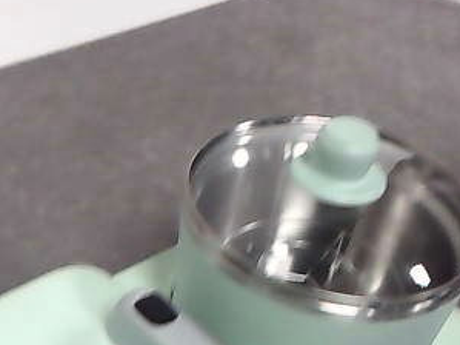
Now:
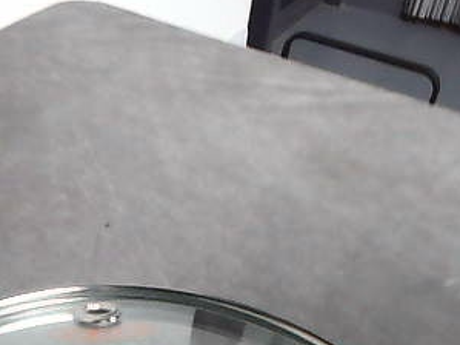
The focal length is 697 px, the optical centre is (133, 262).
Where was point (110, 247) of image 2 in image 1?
hidden
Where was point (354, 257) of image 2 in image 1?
out of view
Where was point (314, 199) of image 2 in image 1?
out of view
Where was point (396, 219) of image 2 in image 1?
out of view
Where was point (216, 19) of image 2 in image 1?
out of view
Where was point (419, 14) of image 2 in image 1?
out of view
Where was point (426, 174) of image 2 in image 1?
out of view
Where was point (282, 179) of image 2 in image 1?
out of view
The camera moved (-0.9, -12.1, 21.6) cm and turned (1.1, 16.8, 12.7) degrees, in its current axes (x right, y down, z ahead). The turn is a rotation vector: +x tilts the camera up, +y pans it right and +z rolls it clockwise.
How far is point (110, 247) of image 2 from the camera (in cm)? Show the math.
In image 1: hidden, so can't triangulate
Depth by eye ≈ 50.5 cm
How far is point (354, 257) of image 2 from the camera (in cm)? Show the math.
In image 1: out of view, so can't triangulate
Depth by eye ≈ 52.0 cm
